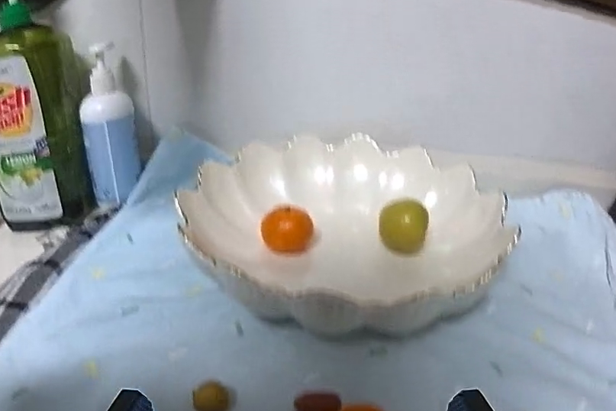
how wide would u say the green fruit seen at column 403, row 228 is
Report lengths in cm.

4.4 cm

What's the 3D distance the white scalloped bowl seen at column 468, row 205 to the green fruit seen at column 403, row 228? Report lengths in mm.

75 mm

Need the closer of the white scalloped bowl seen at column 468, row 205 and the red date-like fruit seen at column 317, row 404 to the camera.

The red date-like fruit

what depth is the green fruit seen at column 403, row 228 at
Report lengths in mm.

402 mm

